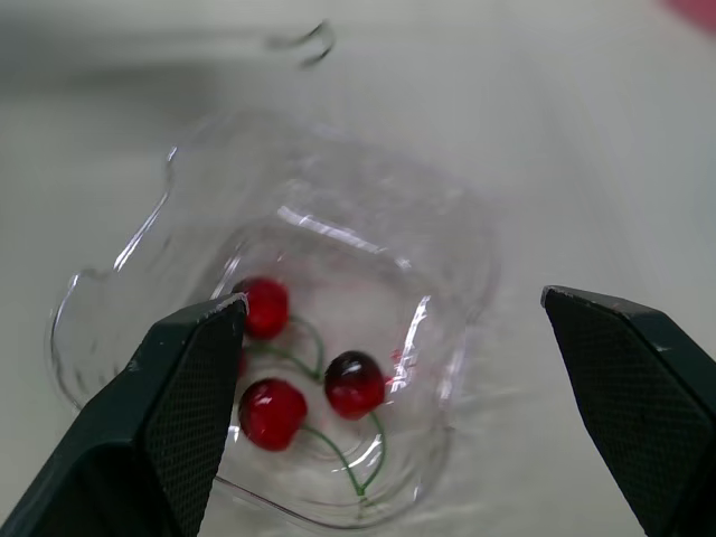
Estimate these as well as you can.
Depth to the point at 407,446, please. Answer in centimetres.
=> 22.4 cm.
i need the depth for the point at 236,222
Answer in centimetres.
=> 27.3 cm.
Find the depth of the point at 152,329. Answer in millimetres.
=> 74 mm.
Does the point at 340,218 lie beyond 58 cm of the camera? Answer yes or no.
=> No.
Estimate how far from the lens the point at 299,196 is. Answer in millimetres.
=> 284 mm.
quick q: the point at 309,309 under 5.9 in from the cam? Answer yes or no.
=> No.
